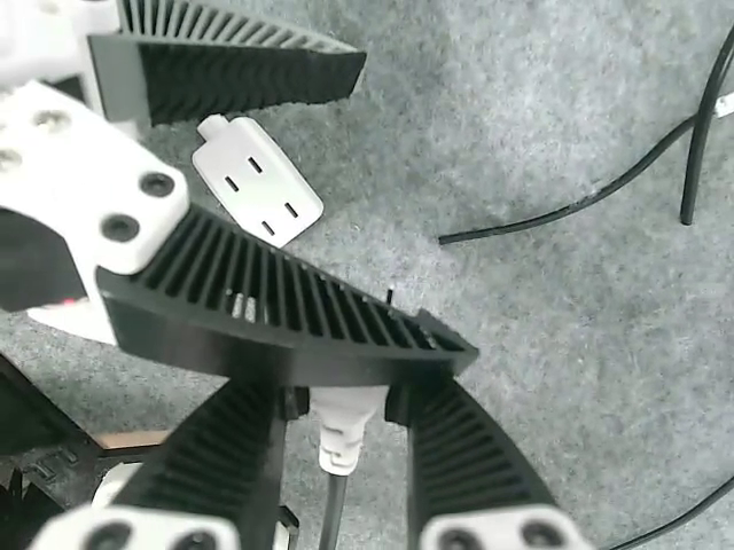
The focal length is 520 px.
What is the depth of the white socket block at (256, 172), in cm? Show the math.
True size ≈ 3.2 cm
Edge pixels: (220, 201), (283, 152)
Apparent size = √((283 - 220)² + (201 - 152)²) = 80 px
Depth = focal length · true size / apparent size = 520 · 3.2 / 80 = 20.8 cm
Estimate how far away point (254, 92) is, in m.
0.136
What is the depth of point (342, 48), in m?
0.137
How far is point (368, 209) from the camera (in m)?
0.229
